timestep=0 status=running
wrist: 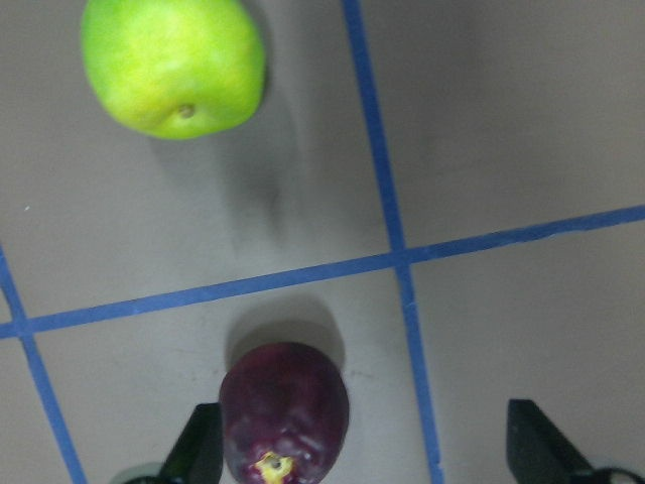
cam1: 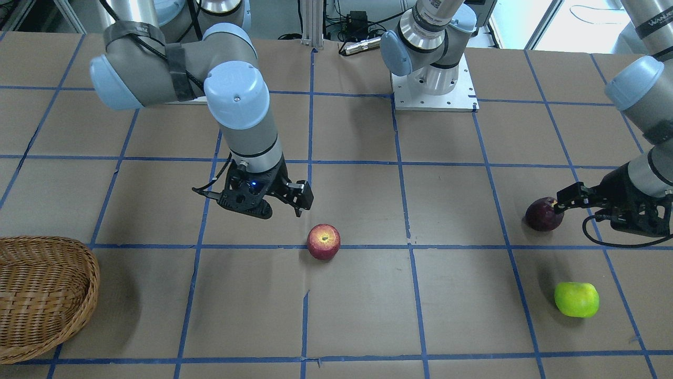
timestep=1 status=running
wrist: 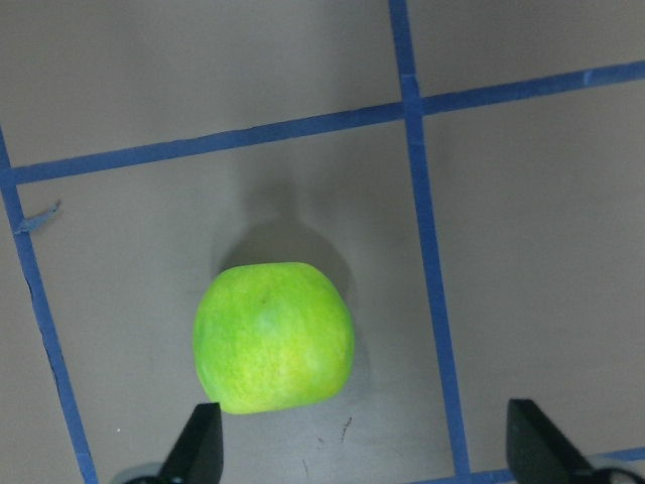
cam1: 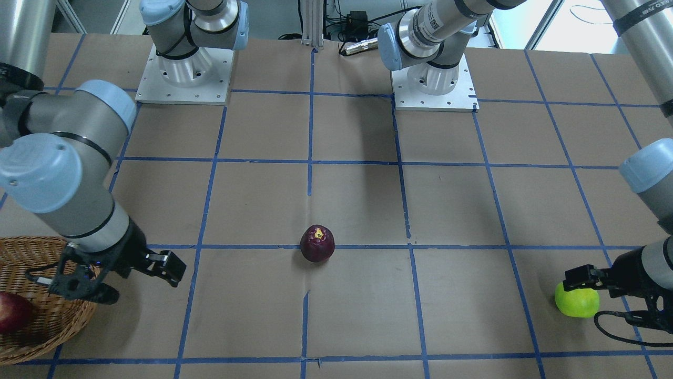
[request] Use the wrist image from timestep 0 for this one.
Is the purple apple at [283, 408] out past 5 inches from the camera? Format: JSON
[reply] {"value": true}
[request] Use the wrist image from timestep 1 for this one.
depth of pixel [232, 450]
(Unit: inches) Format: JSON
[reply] {"value_in": 11.4}
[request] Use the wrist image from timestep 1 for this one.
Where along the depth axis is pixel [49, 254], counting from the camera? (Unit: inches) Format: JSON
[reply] {"value_in": 10.5}
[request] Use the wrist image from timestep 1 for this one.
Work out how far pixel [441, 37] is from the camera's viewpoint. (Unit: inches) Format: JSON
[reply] {"value_in": 9.6}
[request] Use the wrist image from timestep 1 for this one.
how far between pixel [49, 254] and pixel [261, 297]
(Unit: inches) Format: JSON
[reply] {"value_in": 5.4}
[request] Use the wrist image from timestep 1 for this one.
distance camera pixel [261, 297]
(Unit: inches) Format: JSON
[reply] {"value_in": 8.7}
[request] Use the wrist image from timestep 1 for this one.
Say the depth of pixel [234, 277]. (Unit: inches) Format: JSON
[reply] {"value_in": 9.2}
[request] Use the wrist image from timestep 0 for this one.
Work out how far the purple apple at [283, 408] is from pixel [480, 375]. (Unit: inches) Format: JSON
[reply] {"value_in": 5.6}
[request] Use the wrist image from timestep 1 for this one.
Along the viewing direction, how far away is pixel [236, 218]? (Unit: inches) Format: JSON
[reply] {"value_in": 10.3}
